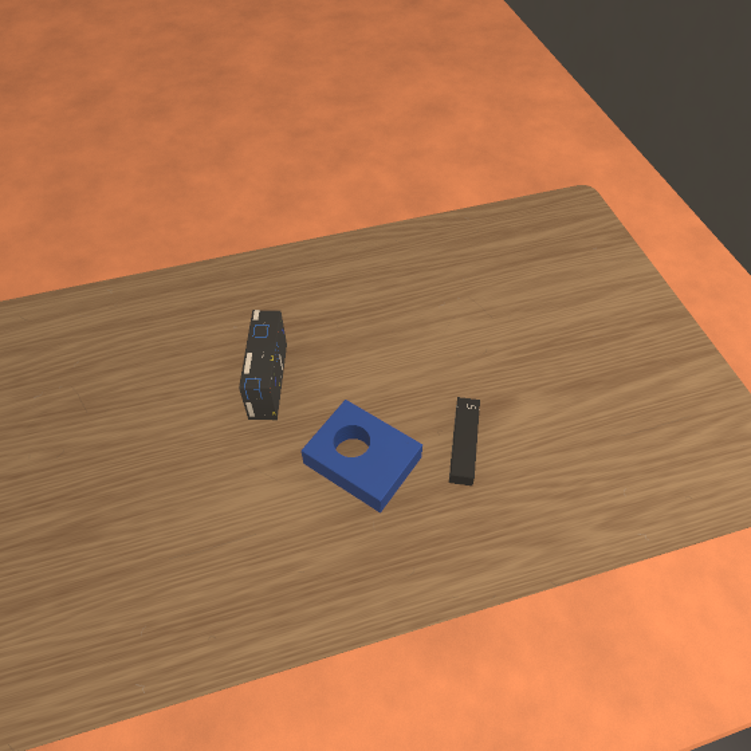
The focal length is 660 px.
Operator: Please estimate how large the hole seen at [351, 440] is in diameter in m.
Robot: 0.028
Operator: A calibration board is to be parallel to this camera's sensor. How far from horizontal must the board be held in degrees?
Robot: 36
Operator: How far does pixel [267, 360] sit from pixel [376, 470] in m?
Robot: 0.118
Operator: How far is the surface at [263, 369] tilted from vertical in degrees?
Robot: 89
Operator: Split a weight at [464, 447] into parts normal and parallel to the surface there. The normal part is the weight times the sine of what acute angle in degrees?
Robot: 90
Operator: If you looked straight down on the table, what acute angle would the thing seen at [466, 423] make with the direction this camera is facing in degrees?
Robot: 9
